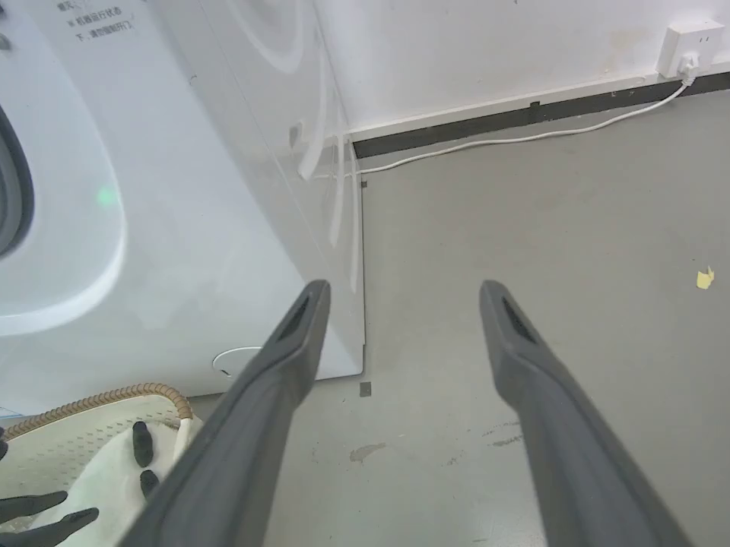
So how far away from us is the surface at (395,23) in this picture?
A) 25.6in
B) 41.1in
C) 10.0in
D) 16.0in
A

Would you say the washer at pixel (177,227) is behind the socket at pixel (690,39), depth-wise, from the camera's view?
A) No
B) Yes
A

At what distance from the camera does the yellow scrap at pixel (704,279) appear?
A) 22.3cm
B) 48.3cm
B

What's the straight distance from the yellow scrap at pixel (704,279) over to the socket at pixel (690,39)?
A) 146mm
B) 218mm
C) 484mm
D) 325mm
C

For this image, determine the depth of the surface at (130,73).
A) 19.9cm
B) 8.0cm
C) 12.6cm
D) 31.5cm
A

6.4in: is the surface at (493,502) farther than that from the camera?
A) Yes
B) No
A

